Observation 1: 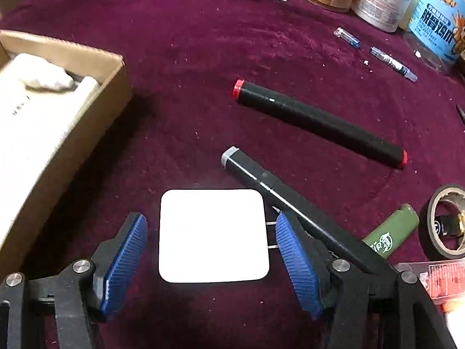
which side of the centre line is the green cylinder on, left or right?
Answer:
right
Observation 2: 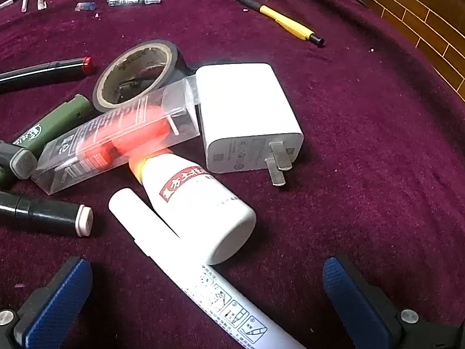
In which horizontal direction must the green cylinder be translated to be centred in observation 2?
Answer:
right
